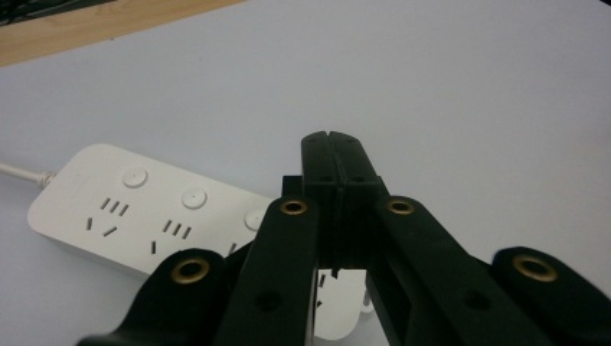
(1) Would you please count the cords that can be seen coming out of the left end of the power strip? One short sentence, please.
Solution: There is one cord coming out of the left end.
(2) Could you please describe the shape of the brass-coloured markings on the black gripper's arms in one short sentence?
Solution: They are round, ring-shaped pieces.
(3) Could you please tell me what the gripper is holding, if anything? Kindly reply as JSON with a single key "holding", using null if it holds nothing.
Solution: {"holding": null}
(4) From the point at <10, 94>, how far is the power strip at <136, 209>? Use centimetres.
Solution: Approx. 19.8 cm.
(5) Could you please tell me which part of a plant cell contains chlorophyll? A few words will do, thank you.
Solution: The chloroplasts
